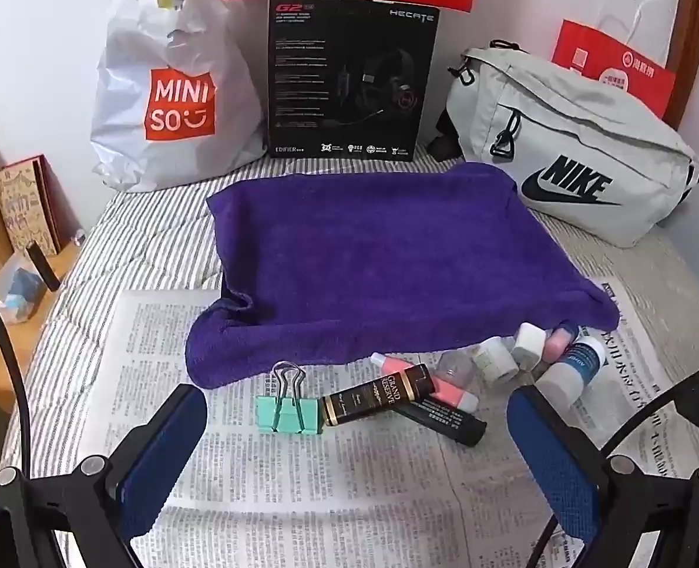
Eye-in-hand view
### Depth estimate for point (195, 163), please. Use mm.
406mm

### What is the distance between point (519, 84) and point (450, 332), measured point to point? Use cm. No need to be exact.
33cm

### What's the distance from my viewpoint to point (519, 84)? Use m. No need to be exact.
0.37m

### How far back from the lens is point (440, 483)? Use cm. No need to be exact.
21cm

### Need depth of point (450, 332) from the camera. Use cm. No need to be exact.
28cm

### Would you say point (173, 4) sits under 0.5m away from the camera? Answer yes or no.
Yes

